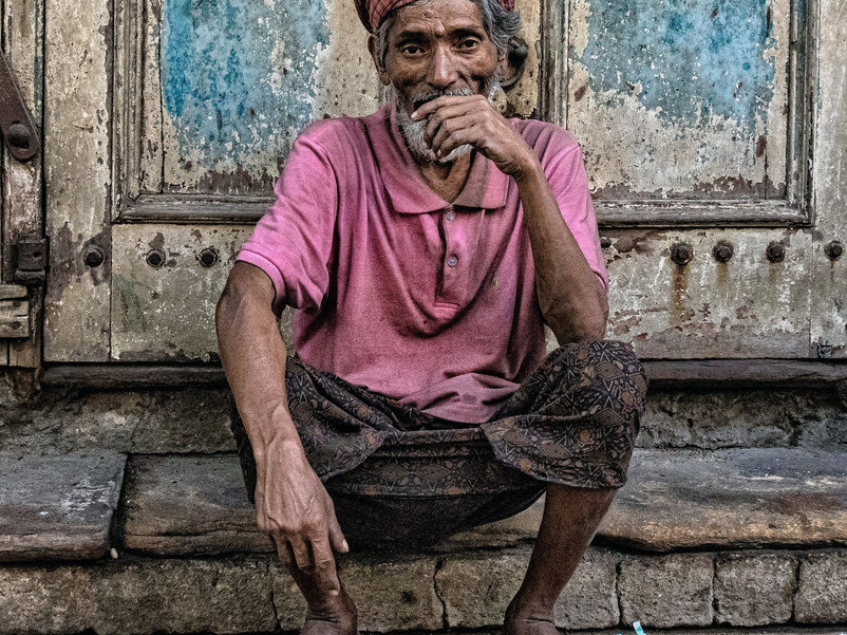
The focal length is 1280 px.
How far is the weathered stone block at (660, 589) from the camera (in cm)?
292.4
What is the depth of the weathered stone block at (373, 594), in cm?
282.6
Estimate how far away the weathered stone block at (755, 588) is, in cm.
294.1
